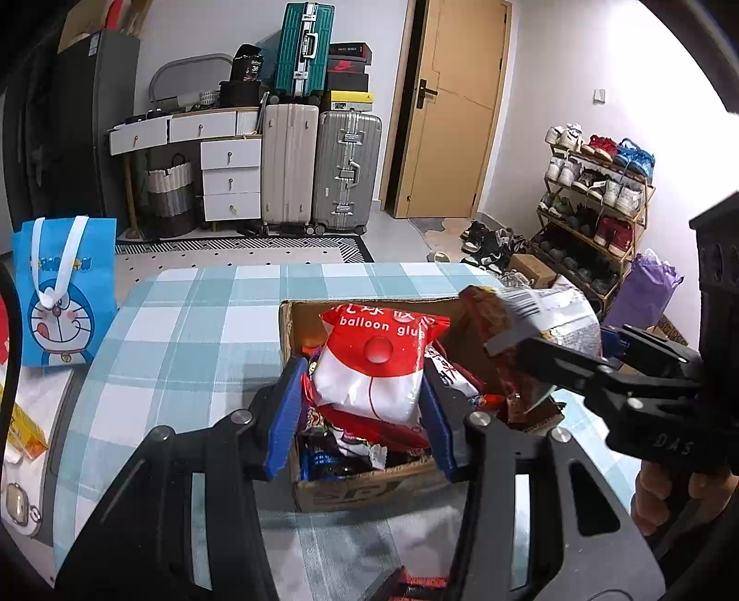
Question: Along the camera's optical axis, how much farther is the surface at (353, 168) than the surface at (392, 470)?
Answer: 1.55 m, approximately.

Question: Given the surface at (266, 442) and the surface at (440, 225), return the one closer to the camera.
Answer: The surface at (266, 442), it seems.

Question: is the surface at (415, 351) nearer to camera compared to the surface at (418, 123)
Yes or no?
Answer: yes

Question: how about the surface at (412, 170), is it farther than 1 m from the camera
Yes or no?
Answer: yes

